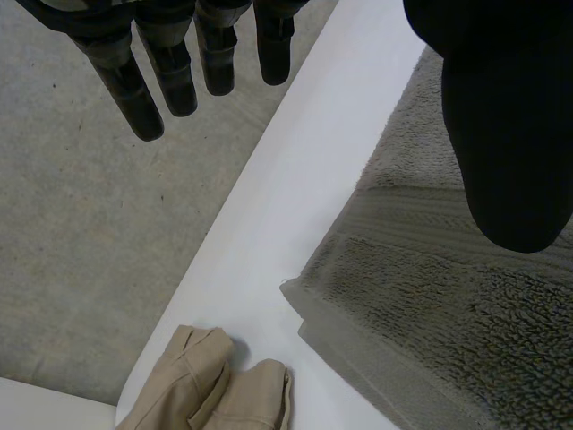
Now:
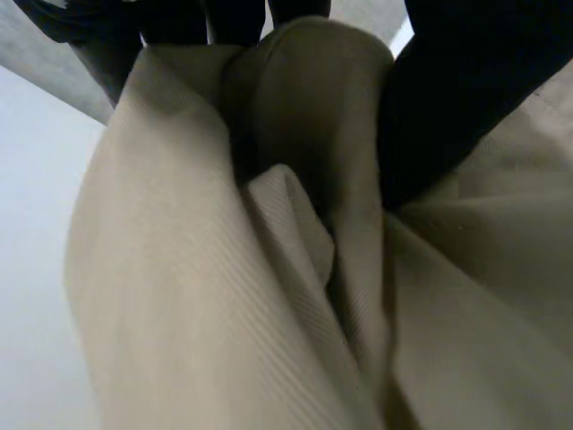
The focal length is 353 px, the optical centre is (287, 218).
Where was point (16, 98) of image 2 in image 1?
out of view
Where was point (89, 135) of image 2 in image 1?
out of view
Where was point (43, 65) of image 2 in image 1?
out of view
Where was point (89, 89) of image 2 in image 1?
out of view
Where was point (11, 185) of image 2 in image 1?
out of view
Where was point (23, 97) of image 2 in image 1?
out of view
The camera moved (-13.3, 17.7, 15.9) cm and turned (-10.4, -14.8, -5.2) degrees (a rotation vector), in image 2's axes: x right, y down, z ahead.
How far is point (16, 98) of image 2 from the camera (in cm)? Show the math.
Same point in image 1: out of view, so can't triangulate
Depth by eye ~ 43.7 cm
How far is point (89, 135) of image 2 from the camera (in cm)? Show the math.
Same point in image 1: out of view, so can't triangulate
Depth by eye ~ 45.5 cm
